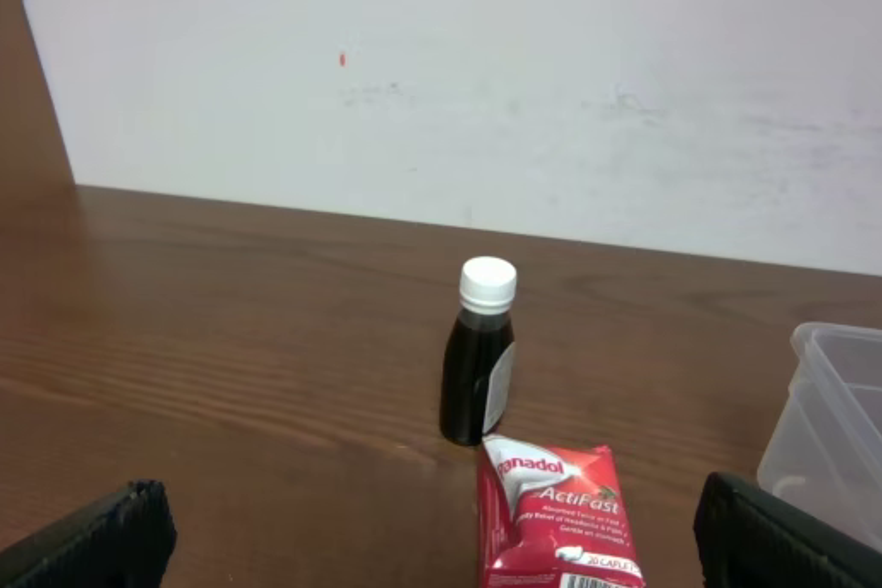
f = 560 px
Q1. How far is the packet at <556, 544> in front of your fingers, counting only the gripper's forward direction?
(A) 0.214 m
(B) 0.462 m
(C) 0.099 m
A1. C

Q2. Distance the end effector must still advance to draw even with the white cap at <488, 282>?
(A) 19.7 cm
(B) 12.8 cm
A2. A

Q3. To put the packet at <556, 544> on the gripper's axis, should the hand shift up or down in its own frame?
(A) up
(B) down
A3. B

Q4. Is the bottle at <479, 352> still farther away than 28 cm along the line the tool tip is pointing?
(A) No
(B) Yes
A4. A

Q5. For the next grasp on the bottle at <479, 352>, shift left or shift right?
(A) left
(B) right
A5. B

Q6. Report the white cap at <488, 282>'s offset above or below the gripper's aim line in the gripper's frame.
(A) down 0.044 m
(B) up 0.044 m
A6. A

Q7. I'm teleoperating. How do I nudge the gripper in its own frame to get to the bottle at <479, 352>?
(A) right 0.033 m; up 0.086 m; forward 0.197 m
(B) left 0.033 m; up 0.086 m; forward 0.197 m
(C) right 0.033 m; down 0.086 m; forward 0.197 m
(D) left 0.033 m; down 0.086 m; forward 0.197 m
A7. C

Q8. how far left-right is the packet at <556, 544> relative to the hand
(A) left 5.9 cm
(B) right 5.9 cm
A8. B

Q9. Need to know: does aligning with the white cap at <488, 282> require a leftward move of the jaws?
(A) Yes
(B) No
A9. B

